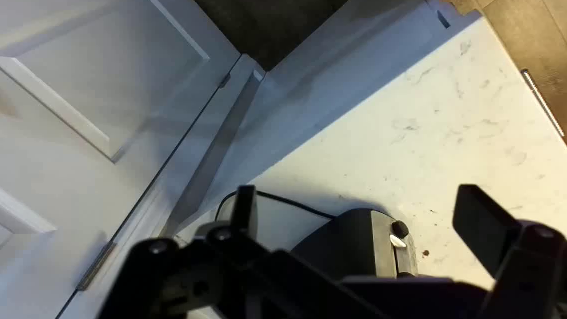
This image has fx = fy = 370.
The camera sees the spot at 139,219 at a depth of 71.1 cm.
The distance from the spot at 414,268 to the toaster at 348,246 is 11.1 cm.
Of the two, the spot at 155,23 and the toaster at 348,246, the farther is the spot at 155,23.
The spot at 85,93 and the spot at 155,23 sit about 43.3 cm from each other.
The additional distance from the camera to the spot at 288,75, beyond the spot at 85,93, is 39.5 cm.
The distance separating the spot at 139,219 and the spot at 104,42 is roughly 46.5 cm.
